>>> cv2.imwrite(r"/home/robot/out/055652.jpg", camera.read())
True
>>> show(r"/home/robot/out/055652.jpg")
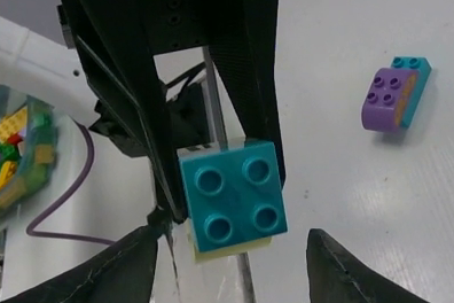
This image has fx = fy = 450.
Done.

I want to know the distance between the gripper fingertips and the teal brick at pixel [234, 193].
1.4 cm
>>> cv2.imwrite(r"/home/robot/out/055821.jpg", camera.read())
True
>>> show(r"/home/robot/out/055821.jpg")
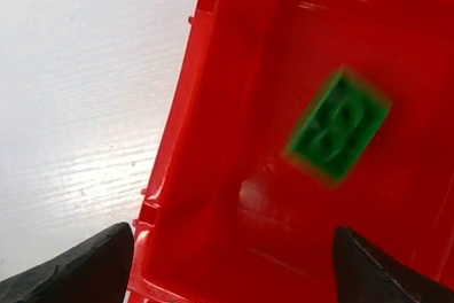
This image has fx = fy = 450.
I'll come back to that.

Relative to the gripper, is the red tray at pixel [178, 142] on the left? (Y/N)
Y
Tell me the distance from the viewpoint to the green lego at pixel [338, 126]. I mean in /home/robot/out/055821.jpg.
21.5 cm
